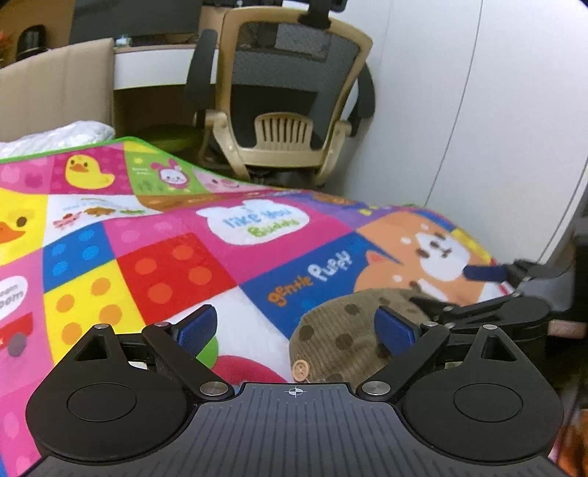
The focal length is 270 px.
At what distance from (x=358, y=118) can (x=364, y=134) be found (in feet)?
0.261

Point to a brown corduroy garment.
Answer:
(339,336)

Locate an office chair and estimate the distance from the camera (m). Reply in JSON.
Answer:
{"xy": [290, 106], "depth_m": 0.827}

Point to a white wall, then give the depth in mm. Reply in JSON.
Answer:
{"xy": [477, 91], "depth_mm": 532}

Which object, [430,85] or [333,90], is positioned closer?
[430,85]

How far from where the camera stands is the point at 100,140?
643 mm

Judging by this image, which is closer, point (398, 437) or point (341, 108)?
point (398, 437)

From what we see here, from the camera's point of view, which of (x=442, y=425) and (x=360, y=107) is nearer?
(x=442, y=425)

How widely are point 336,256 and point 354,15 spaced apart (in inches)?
43.78

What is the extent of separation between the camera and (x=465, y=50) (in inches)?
20.28

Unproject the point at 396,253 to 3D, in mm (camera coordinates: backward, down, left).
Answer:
(-350, 15, -130)

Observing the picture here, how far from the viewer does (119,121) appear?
3.014 feet

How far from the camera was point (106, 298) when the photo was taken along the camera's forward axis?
20.3cm

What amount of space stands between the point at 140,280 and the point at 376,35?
108.1cm

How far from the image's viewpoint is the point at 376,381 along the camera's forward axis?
0.063 meters

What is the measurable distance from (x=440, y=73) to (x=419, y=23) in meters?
0.209

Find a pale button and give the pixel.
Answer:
[300,369]

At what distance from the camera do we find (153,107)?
1.110 metres

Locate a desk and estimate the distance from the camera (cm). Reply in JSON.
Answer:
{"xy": [161, 69], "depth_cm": 83.7}

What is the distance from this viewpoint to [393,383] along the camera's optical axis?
62 millimetres

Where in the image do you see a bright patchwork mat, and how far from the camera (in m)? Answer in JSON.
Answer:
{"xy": [154, 257], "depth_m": 0.257}

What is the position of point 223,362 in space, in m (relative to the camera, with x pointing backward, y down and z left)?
(-0.188, 0.090, 0.055)

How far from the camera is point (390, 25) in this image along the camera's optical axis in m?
0.718
